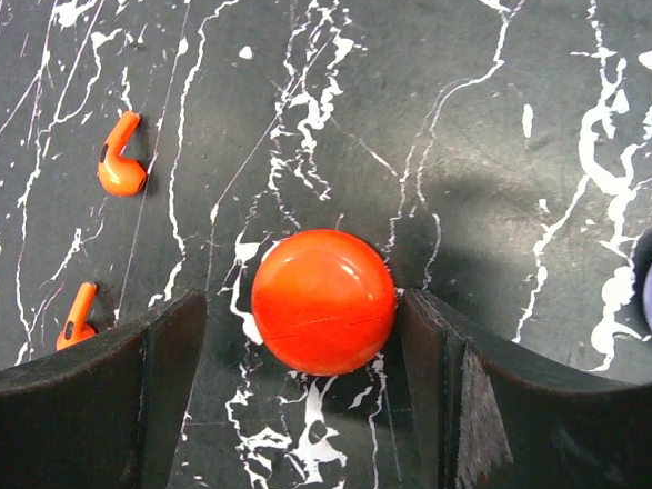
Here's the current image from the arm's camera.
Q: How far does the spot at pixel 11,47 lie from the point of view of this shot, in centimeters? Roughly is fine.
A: 19
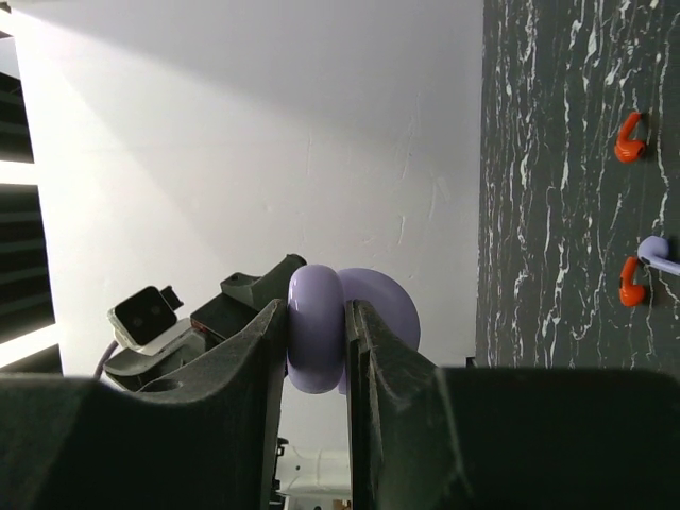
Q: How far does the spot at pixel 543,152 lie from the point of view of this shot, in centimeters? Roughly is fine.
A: 44
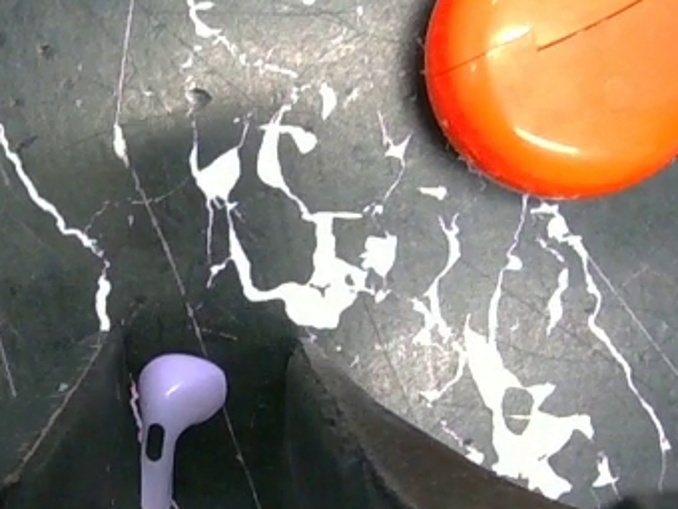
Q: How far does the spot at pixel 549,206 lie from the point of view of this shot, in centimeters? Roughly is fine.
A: 16
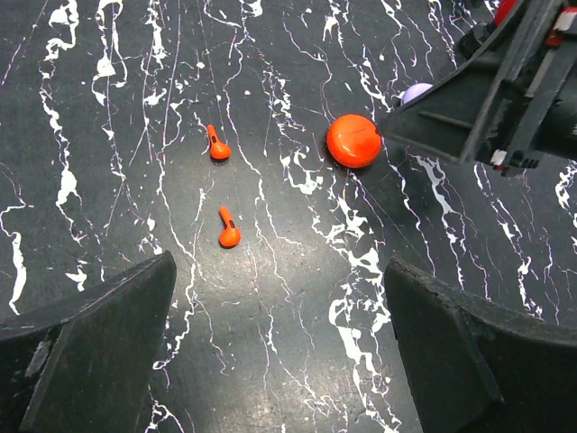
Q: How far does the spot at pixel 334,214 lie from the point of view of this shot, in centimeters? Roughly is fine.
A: 31
